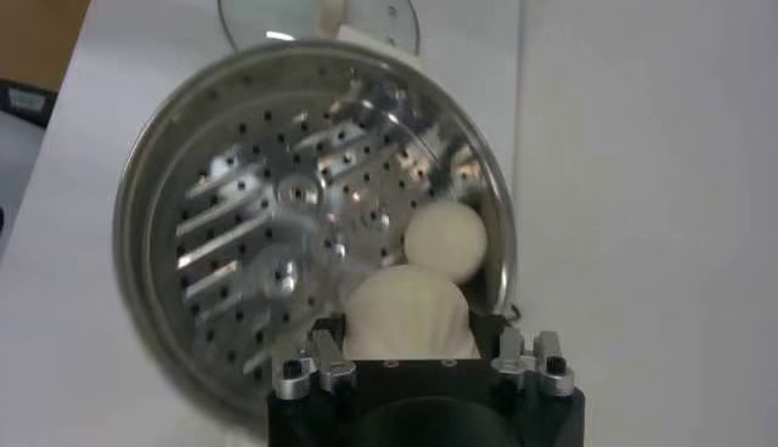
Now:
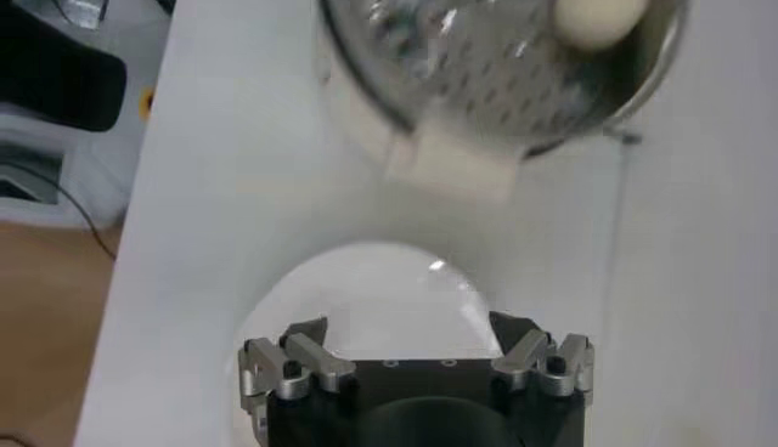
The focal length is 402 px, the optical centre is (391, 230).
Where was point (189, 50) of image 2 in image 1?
[27, 274]
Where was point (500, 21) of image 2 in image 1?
[347, 264]
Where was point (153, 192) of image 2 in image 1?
out of view
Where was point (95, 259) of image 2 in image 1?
out of view
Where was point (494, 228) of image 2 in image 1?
hidden
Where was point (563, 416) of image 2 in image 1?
on the gripper
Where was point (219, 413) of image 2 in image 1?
out of view
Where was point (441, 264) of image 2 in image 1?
out of view
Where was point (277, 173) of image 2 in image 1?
[131, 398]
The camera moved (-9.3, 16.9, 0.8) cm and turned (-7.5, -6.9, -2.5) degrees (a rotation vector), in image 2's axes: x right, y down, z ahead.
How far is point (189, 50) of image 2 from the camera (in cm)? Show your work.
Match in image 1: (27, 274)
Lens distortion: small
Corrected for the turn = (27, 274) rotated by (7.5, 6.9, 2.5) degrees = (107, 206)
Disparity in y = 206 - 50 = 156 px
Pixels from centre = 206 - 230 = -24 px
Depth = (focal length * move down - pixels from centre * move ahead) / disparity = (402 * 16.9 - (-24) * 0.8) / 156 = (6793.8 - (-19.2)) / 156 = 6813 / 156 = 43.7 cm
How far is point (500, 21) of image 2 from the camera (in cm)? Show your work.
Match in image 1: (347, 264)
Lens distortion: small
Corrected for the turn = (347, 264) rotated by (7.5, 6.9, 2.5) degrees = (395, 210)
Disparity in y = 210 - 21 = 189 px
Pixels from centre = 210 - 230 = -20 px
Depth = (focal length * move down - pixels from centre * move ahead) / disparity = (402 * 16.9 - (-20) * 0.8) / 189 = (6793.8 - (-16)) / 189 = 6809.8 / 189 = 36.0 cm
